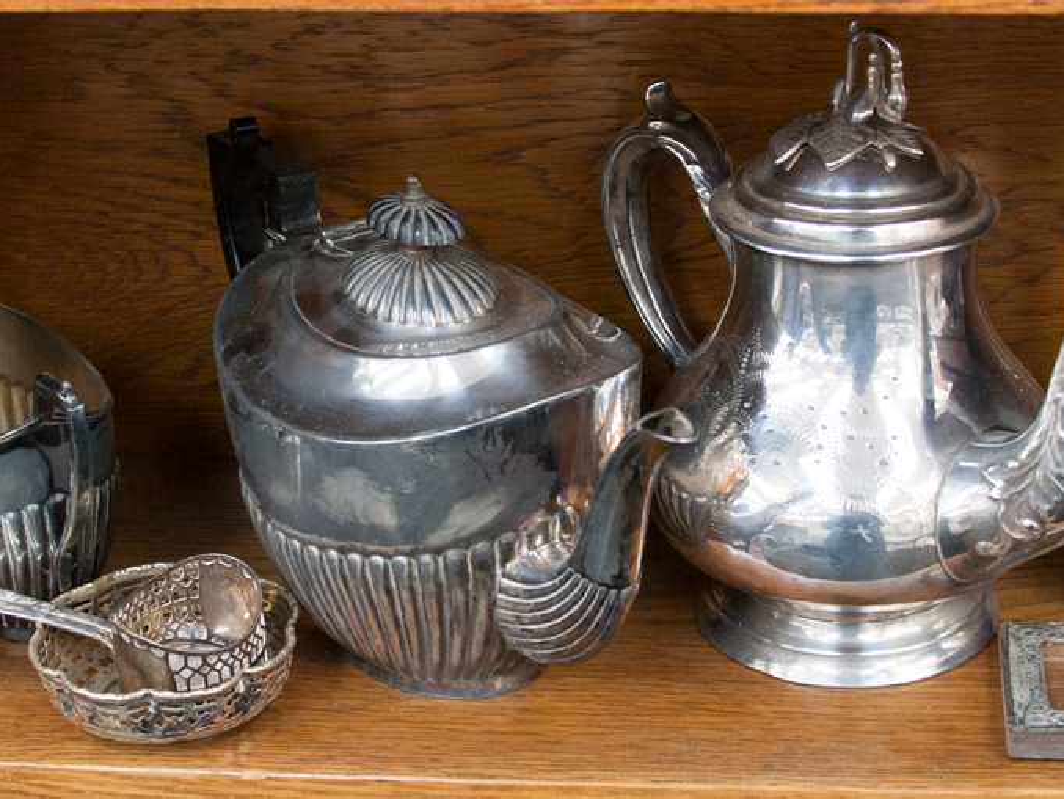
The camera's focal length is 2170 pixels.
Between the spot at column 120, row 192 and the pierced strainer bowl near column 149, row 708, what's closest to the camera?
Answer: The pierced strainer bowl near column 149, row 708, it seems.
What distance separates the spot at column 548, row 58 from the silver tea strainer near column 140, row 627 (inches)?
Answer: roughly 10 inches
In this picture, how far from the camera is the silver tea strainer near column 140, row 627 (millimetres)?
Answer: That's 767 millimetres.
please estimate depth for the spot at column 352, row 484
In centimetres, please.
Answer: 68 centimetres.
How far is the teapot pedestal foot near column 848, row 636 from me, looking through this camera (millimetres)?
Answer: It's roughly 752 millimetres from the lens.
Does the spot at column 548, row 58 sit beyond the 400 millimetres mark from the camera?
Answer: Yes.
